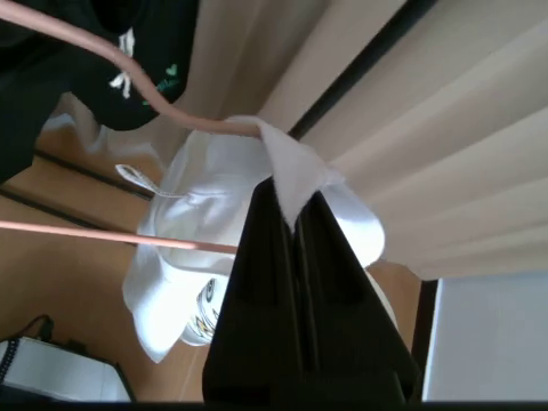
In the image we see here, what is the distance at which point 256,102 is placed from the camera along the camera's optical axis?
0.843 meters

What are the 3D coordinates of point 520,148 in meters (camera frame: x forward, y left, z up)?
(0.708, -0.459, 0.105)

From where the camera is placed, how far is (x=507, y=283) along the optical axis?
4.137ft

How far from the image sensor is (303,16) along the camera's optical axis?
0.619 m

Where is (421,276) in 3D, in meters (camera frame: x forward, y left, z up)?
(1.602, -0.628, -0.305)

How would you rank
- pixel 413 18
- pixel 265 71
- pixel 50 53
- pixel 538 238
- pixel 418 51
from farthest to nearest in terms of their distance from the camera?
1. pixel 538 238
2. pixel 265 71
3. pixel 418 51
4. pixel 50 53
5. pixel 413 18

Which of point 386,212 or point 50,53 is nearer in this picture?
point 50,53

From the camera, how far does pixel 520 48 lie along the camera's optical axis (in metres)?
0.536

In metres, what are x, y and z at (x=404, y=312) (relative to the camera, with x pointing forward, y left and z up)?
(1.557, -0.541, -0.444)

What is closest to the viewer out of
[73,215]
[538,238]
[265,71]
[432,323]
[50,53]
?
[50,53]

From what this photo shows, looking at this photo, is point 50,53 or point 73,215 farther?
point 73,215

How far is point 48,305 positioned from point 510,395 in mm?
1410

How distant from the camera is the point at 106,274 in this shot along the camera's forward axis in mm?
1177

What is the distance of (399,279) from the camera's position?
5.221 ft

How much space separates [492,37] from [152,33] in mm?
506

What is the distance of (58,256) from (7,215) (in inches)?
7.89

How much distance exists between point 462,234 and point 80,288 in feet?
3.891

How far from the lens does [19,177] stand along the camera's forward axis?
45.46 inches

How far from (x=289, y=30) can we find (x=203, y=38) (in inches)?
7.46

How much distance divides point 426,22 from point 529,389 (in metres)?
1.069

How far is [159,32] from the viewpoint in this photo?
599mm

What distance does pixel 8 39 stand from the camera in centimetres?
31.5

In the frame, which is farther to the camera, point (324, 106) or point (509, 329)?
point (509, 329)
